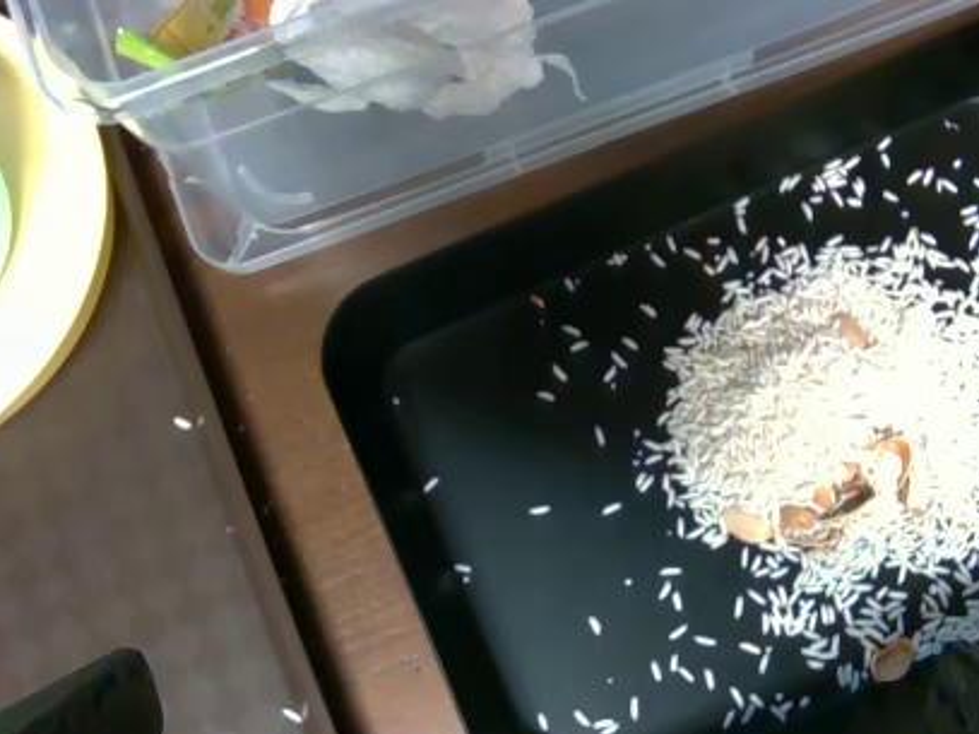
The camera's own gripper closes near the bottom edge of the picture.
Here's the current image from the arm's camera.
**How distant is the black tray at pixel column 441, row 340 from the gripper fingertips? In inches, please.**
approximately 7.6 inches

